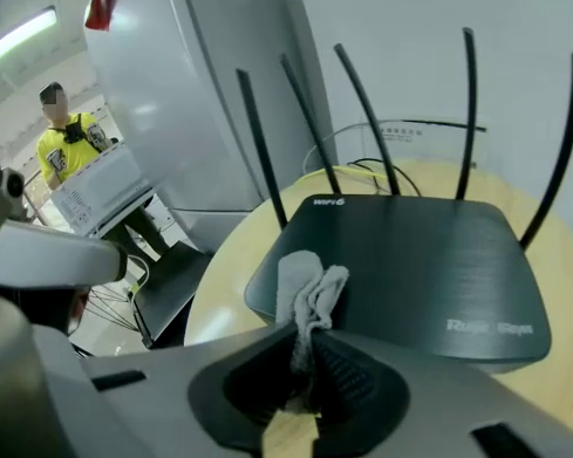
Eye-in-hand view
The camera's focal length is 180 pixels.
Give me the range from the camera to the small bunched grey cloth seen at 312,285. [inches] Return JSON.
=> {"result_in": 4.6}
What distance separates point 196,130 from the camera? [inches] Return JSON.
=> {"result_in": 12.9}
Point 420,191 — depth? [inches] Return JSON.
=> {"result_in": 9.9}
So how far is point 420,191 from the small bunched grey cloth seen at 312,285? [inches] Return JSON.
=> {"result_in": 10.7}
